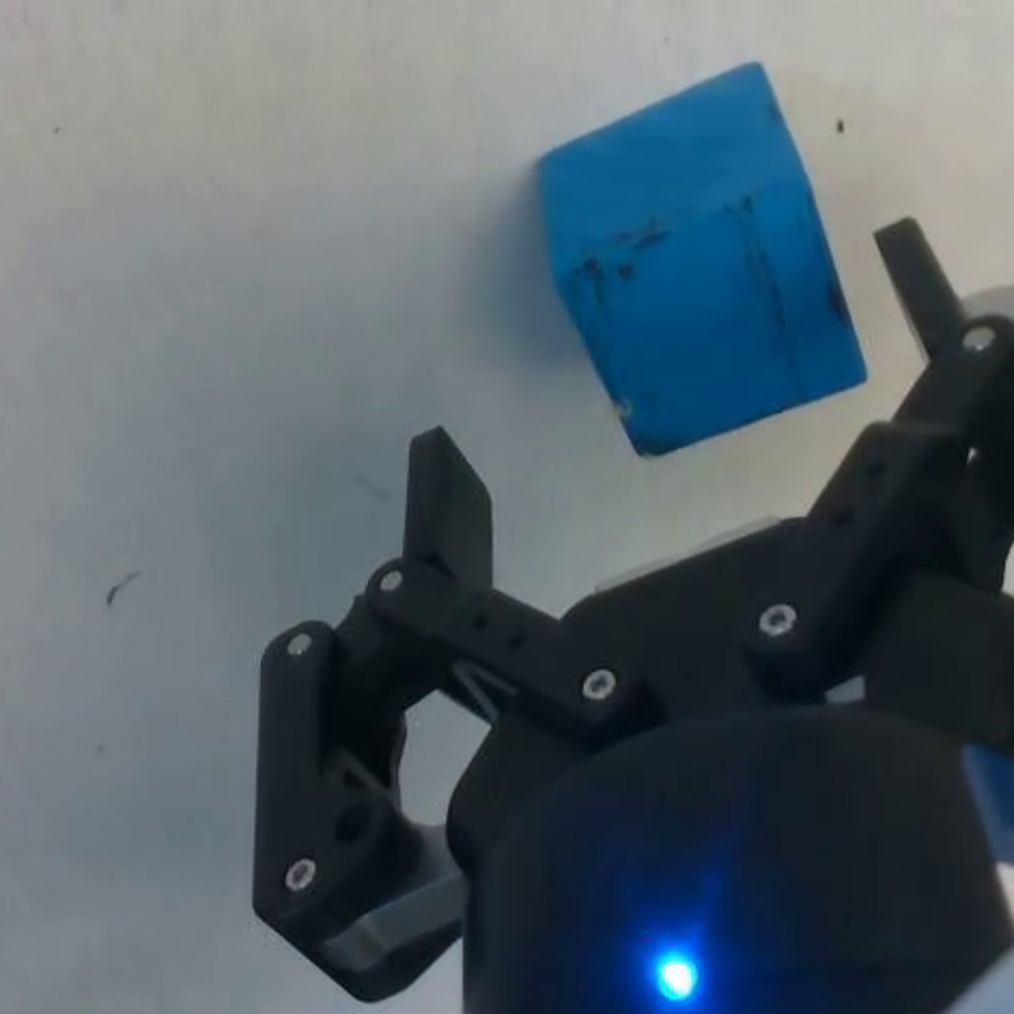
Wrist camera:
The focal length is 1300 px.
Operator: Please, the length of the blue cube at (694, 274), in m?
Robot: 0.068 m
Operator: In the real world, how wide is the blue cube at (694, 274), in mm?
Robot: 48 mm
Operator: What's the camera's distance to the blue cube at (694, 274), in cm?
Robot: 24.3 cm
